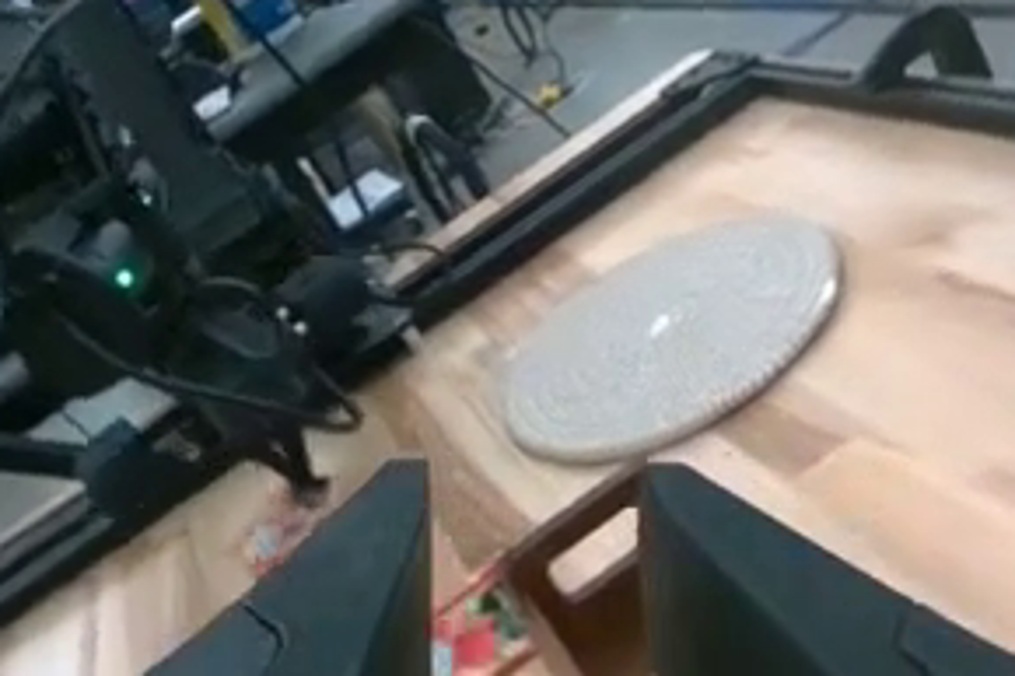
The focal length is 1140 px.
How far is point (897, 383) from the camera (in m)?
0.478
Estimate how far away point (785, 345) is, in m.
0.534
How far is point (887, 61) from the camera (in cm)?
68.3
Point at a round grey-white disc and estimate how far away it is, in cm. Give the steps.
Position in the image: (659, 348)
Edge pixels: (508, 423), (837, 258)
Span in pixels = √((837 - 508)² + (423 - 258)²) = 368 px
Actual span ≈ 19.1 cm
Distance from the camera = focal length × actual span / span in pixels = 1140 × 19.1 / 368 = 59.2 cm
